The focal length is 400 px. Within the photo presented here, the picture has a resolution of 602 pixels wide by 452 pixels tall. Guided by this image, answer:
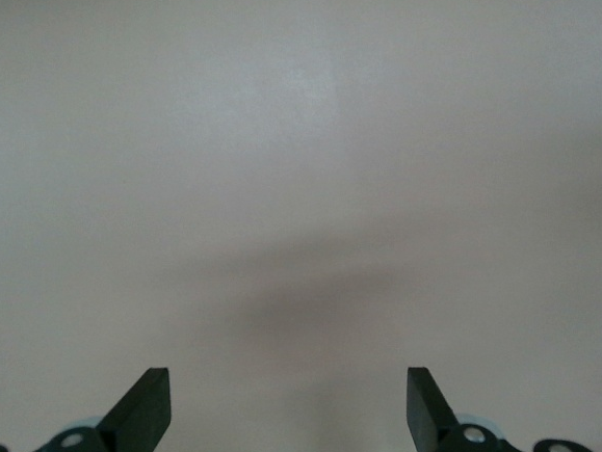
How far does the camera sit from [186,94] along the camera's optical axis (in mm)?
550

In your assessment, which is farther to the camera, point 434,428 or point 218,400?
point 218,400

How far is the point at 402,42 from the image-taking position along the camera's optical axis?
0.54m

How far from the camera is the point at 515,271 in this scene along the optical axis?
60.3cm

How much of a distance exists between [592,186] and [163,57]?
64.3 centimetres

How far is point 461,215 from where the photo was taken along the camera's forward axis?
1.925ft

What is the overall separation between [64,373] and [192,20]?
0.55 metres

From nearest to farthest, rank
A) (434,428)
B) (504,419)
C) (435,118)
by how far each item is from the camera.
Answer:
(434,428), (435,118), (504,419)

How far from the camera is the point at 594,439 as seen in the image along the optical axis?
2.158 ft

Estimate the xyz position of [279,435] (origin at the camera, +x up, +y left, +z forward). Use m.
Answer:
(-0.335, 0.035, 0.644)

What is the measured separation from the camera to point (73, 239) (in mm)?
583

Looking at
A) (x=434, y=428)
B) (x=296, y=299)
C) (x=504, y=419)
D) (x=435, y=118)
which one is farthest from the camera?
(x=504, y=419)

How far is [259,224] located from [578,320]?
52.3 centimetres

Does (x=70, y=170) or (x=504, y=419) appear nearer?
(x=70, y=170)

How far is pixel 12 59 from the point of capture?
53.9 centimetres

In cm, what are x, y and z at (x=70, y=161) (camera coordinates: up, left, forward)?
(8.9, 31.9, 56.4)

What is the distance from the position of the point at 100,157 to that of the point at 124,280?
17.8 centimetres

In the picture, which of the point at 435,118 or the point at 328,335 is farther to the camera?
the point at 328,335

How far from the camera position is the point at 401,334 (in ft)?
2.03

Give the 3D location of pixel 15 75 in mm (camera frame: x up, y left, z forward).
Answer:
(201, 379, 542)

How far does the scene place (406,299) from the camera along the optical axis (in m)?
0.61

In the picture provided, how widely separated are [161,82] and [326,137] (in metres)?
0.24

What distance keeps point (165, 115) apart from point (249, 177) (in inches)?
5.50
